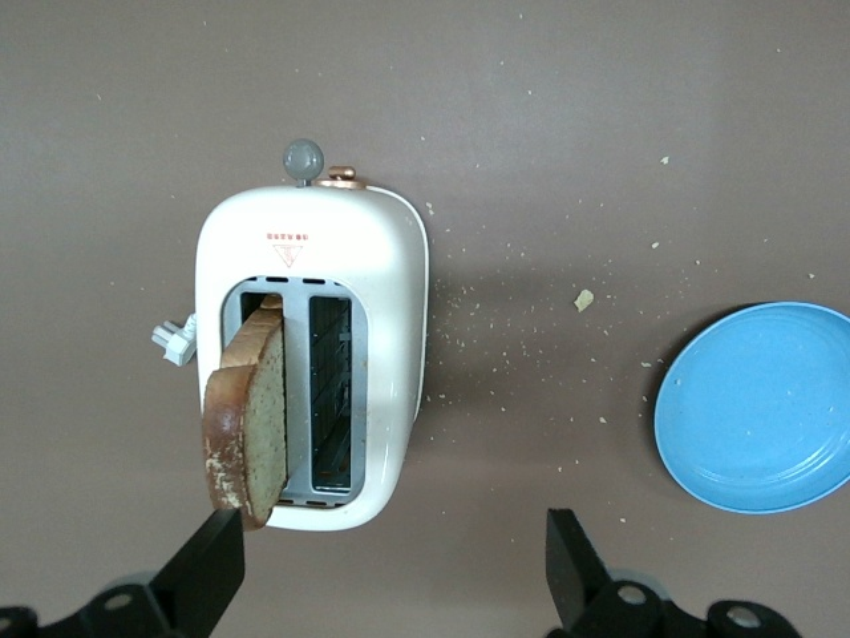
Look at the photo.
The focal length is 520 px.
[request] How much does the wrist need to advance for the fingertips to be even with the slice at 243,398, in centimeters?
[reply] about 8.6 cm
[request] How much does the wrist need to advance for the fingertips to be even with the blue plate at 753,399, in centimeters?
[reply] about 29.5 cm
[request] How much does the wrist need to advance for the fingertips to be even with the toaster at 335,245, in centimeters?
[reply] about 13.5 cm
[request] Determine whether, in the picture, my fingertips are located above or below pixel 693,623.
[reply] above
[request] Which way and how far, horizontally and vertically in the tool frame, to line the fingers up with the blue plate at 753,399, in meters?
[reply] 0.302 m right; 0.031 m down
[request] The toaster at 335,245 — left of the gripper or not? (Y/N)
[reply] Y
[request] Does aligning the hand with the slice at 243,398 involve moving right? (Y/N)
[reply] N
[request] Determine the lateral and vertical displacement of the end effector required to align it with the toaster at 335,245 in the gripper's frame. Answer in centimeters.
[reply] 4.3 cm left; 9.6 cm up
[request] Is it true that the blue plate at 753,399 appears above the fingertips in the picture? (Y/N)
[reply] Y
